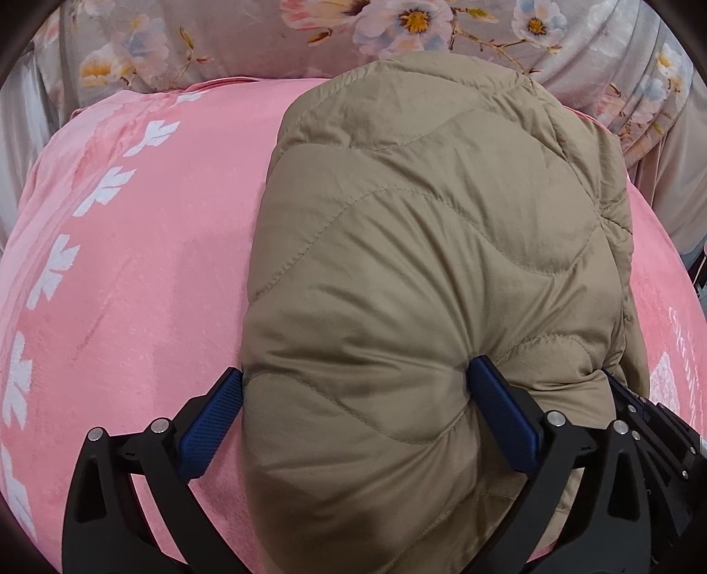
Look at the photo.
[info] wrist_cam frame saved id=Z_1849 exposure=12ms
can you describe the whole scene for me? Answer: a puffy tan quilted item, folded up, lies on a pink cloth with white markings along its left side. black gripper fingers with dark blue pads reach in from the bottom, one of them pressing into the tan fabric. behind it all there's a pale fabric printed with flowers.
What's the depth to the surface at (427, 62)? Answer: Roughly 5.2 in from the viewpoint.
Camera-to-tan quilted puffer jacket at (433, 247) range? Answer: Close to 3.7 in.
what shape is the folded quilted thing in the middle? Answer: it's roughly a tall rectangle with rounded corners at the top.
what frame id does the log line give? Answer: Z_1849
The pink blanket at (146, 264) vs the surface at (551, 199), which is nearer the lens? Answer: That would be the surface at (551, 199).
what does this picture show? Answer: a gripper with dark blue pads is at a folded tan quilted item lying on pink fabric.
